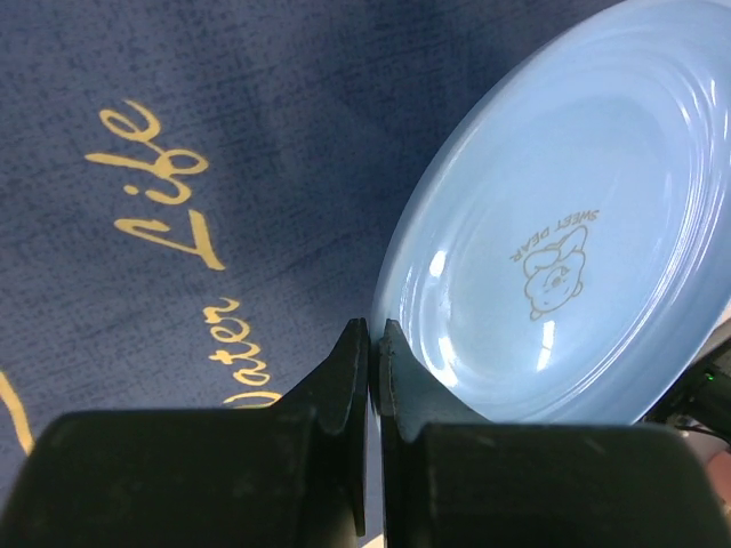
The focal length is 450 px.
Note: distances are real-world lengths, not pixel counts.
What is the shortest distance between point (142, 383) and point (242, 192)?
0.083 metres

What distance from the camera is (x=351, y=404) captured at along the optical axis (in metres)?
0.080

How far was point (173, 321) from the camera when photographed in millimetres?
164

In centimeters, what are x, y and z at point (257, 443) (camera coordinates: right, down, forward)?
(-0.8, 1.3, 3.3)

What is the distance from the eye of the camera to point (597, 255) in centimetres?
19.2

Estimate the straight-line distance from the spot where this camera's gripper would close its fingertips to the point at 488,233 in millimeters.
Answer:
54

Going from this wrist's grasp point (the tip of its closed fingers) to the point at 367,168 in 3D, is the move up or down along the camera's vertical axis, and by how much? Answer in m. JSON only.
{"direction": "up", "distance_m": 0.061}

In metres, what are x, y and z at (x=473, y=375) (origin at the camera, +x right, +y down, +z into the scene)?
(0.044, 0.043, 0.191)

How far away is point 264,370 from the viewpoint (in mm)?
196

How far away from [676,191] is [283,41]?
6.84 inches

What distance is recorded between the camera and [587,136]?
15.5 centimetres

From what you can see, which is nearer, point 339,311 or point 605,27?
point 605,27

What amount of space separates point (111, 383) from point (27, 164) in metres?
0.081

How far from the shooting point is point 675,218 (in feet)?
0.663

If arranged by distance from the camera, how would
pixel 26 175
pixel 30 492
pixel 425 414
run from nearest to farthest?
pixel 30 492
pixel 425 414
pixel 26 175

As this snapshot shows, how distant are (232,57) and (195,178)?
4.0cm

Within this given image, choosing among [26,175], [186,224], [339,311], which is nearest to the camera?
[26,175]

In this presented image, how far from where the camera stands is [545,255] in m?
0.178

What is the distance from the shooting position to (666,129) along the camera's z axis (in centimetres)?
16.9

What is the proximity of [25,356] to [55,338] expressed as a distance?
1.0 centimetres

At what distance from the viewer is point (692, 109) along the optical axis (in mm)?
167

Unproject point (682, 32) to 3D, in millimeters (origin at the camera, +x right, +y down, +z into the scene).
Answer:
(99, -77, 141)

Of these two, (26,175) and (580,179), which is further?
(580,179)

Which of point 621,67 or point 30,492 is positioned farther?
point 621,67

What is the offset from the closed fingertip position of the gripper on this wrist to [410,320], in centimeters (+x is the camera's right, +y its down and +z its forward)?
(1.3, -0.3, 0.5)

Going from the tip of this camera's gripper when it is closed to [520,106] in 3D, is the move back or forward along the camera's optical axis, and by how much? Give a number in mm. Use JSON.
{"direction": "back", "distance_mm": 19}

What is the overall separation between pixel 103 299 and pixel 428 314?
11.2 cm
